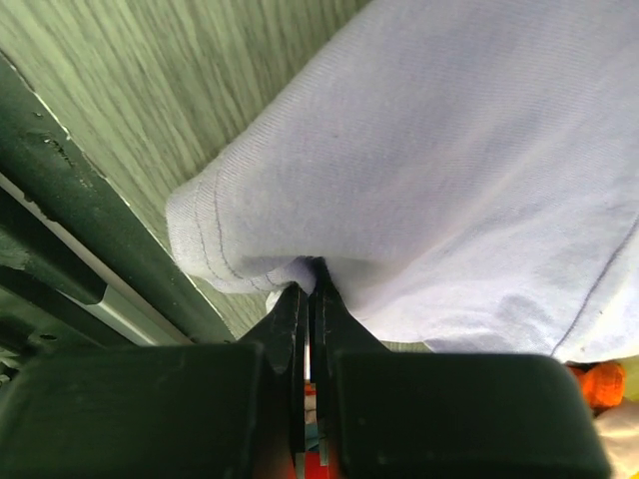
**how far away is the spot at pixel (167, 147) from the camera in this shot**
9.6 cm

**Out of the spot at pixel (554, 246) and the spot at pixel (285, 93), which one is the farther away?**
the spot at pixel (554, 246)

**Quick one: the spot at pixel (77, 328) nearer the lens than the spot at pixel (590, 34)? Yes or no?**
no

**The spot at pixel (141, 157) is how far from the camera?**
9.8 cm

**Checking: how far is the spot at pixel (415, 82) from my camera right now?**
8.0 cm

